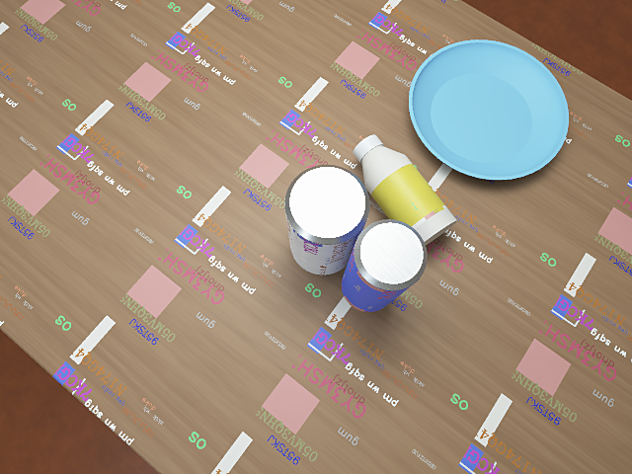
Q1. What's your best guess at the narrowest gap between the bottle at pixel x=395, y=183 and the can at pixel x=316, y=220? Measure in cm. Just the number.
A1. 3.3

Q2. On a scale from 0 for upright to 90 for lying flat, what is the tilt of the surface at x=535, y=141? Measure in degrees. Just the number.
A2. 60

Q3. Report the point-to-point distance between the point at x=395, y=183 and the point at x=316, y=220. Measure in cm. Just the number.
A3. 12.3

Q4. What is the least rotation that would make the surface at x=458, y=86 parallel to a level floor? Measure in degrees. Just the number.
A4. 0

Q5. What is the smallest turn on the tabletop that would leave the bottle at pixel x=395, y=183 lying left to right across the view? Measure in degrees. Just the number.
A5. 56

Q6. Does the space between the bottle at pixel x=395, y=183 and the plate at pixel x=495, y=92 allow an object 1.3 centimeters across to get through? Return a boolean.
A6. true

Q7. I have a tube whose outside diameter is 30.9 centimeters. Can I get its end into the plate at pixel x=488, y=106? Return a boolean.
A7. false

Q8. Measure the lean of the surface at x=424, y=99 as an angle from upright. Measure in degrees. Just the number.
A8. 58

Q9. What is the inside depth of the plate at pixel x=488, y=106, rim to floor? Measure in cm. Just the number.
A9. 2.1

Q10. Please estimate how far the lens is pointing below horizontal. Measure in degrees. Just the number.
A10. 73

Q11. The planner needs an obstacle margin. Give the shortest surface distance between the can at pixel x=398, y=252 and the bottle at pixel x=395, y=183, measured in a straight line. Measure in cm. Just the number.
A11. 2.6

